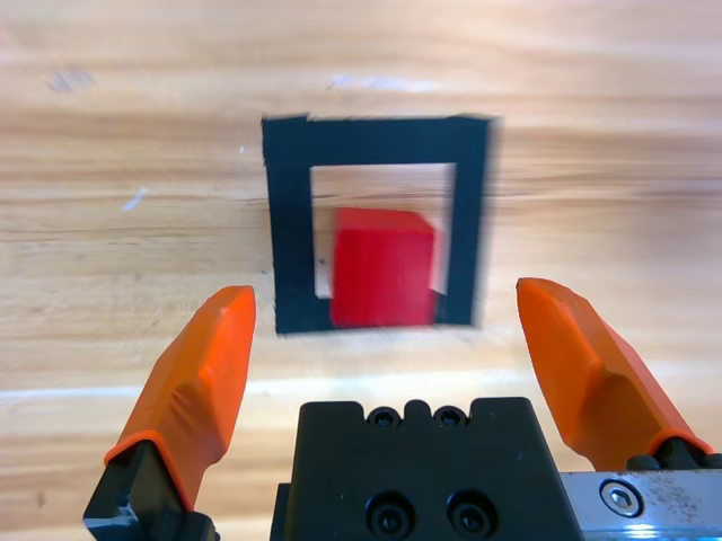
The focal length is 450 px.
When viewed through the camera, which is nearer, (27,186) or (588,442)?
(588,442)

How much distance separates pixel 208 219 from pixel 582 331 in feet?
0.522

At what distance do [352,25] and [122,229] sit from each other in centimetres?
13.4

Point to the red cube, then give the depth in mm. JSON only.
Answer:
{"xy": [384, 267], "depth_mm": 172}

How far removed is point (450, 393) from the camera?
24.1 cm

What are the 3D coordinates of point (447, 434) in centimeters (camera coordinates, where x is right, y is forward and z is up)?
(1.5, 7.6, -2.8)

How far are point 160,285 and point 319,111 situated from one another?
0.110m

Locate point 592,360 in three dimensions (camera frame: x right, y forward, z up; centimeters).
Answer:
(5.3, 10.1, -2.0)

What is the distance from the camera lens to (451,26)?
0.598 ft

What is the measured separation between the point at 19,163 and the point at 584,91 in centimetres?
24.7

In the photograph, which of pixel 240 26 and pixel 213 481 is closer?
pixel 240 26

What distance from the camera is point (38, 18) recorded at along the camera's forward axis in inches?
6.75

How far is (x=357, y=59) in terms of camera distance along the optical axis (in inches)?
7.25

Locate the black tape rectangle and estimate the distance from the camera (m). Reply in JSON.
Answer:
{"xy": [290, 225], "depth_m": 0.205}

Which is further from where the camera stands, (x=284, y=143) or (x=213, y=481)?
(x=213, y=481)

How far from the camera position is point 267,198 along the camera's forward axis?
0.200m

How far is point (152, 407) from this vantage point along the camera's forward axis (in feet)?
0.296

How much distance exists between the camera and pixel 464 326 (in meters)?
0.228

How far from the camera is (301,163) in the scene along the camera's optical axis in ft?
0.644
